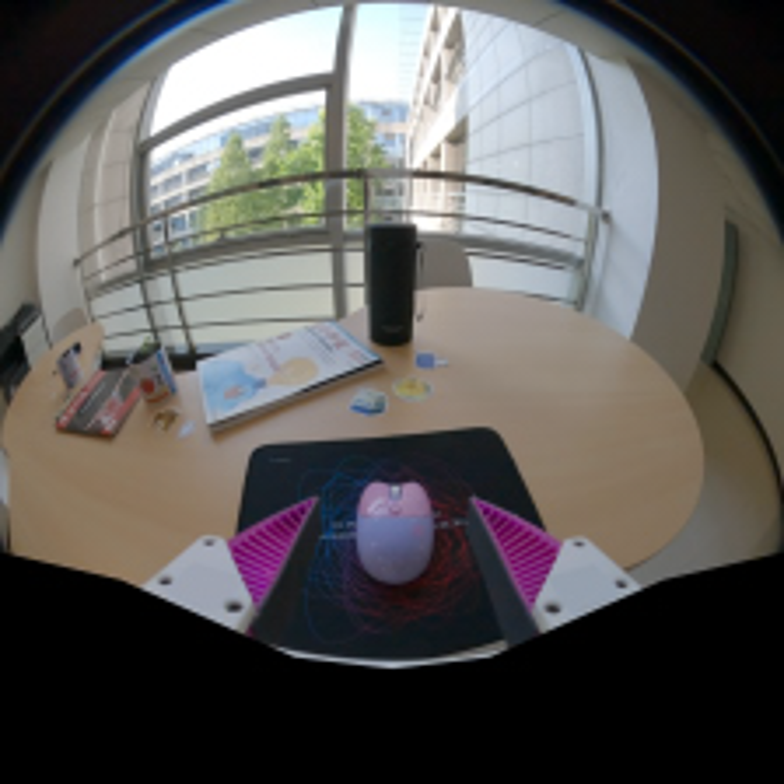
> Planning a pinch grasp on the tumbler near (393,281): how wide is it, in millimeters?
81 millimeters
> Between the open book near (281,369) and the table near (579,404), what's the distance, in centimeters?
47.3 centimeters
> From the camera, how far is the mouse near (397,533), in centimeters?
22.0 centimeters
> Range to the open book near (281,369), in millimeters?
458 millimeters
